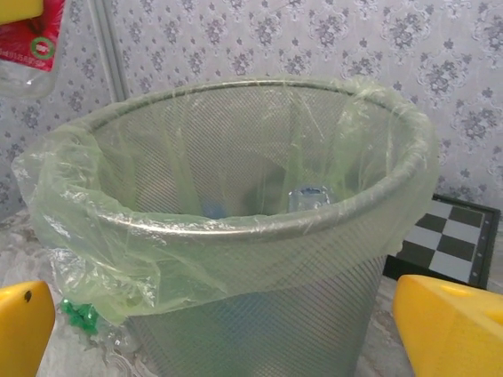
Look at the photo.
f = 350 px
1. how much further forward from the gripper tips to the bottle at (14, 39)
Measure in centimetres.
13.6cm
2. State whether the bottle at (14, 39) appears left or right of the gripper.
left
